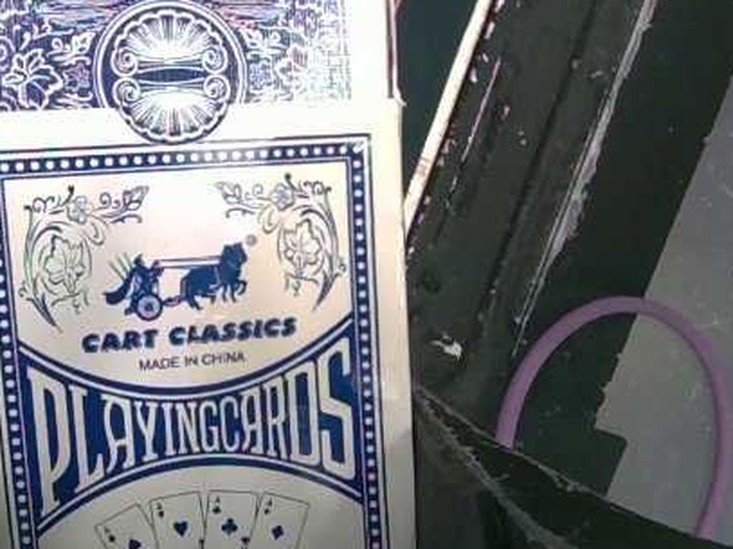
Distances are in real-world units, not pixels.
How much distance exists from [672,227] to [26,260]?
1.078 feet

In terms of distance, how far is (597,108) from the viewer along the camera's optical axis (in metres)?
0.360

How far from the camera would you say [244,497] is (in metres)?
0.108

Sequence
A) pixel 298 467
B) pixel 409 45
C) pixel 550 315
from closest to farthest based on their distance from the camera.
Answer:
1. pixel 298 467
2. pixel 409 45
3. pixel 550 315

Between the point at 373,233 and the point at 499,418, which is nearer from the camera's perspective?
the point at 373,233

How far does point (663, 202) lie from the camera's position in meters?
0.369

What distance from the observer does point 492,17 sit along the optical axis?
348 mm

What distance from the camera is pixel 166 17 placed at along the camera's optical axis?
0.101m

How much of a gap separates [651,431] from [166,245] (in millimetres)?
329

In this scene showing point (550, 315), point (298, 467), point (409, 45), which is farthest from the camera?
point (550, 315)

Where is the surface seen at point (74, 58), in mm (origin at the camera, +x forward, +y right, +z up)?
(98, -39, 29)

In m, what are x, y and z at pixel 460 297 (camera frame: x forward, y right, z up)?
(0.360, 0.040, -0.010)

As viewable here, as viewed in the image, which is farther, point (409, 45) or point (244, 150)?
point (409, 45)

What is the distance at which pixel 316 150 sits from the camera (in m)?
0.107

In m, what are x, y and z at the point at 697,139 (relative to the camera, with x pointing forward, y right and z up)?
(0.368, 0.145, 0.061)

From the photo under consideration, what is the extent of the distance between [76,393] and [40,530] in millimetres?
31

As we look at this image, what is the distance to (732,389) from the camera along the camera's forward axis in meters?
0.387

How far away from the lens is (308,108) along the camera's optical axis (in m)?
0.107

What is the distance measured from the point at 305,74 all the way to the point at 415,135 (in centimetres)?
24.6

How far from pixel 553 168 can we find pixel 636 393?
4.37 inches

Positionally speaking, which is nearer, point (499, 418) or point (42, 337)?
point (42, 337)

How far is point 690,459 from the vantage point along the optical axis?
0.387 metres

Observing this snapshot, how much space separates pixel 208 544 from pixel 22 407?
0.106 ft
